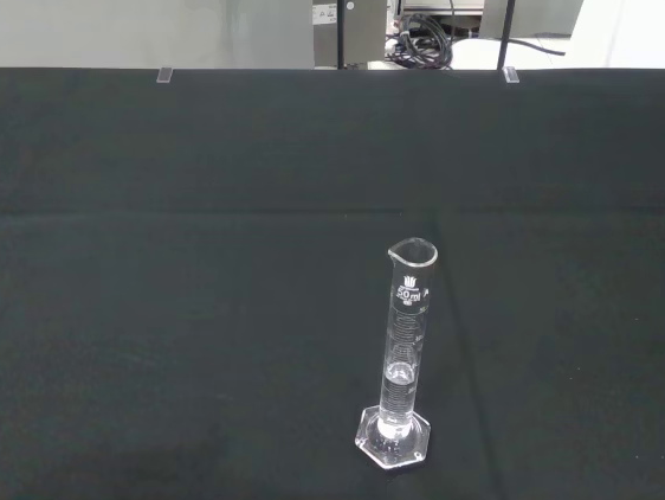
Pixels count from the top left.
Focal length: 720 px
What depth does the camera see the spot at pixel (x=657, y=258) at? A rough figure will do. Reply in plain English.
Looks like 76 cm.
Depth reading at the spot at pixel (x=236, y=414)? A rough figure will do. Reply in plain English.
60 cm from the camera.
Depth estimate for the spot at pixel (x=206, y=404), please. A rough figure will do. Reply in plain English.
I'd estimate 60 cm.
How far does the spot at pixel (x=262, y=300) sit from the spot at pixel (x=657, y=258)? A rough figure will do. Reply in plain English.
About 41 cm, straight-line.
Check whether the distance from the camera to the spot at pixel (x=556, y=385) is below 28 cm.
no
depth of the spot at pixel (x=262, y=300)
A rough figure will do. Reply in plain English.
The depth is 70 cm.
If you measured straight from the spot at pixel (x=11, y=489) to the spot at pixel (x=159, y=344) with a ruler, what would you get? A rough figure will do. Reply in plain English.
They're about 17 cm apart.
